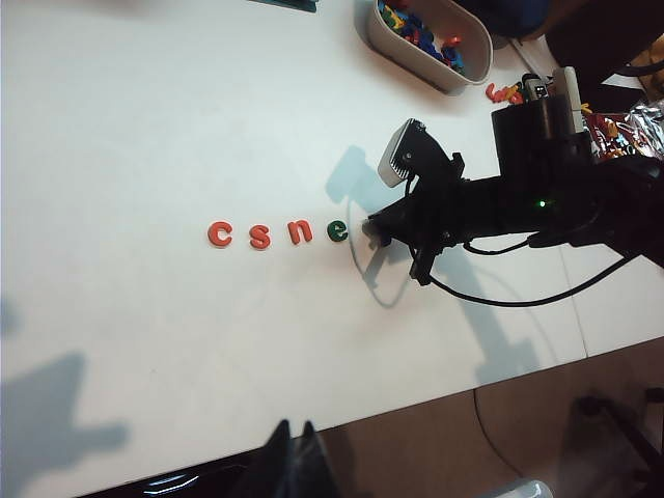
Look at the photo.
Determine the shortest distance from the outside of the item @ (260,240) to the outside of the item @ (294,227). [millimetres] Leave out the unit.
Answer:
23
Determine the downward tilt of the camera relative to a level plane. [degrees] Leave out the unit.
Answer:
59
